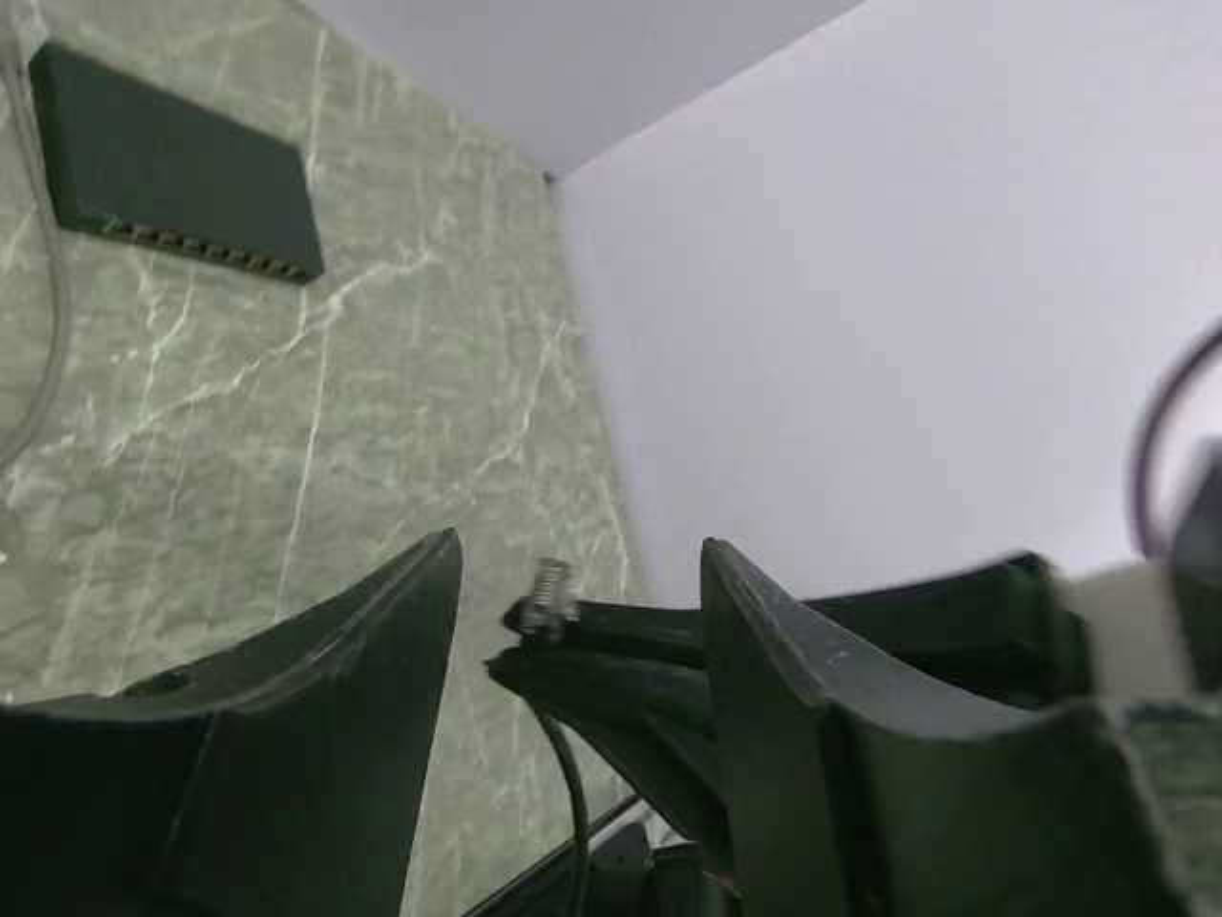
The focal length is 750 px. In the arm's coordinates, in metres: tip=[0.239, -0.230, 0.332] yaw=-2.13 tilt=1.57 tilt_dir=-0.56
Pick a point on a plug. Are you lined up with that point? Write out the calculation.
Plug: pixel (543, 598)
Going straight down, the gripper lands: left of the image
Gap right in the image ≈ 0.017 m
Gap up in the image ≈ 0.003 m
Image right, in the arm's axes = (cos(yaw), sin(yaw)) = (cos(-2.13), sin(-2.13)) = (-0.531, -0.848)
Image up, in the arm's axes = (-sin(yaw), cos(yaw)) = (0.848, -0.531)
Move = gap right · image right + gap up · image up = 0.017 · (-0.531, -0.848) + 0.003 · (0.848, -0.531) = (-0.006, -0.016) m
New position = tip + move = (0.239, -0.230) + (-0.006, -0.016) = (0.233, -0.246) m
Length of the move = √((-0.006)² + (-0.016)²) = 0.017 m
Lined up (within 0.02 m)? 0.017 < 0.02, so yes
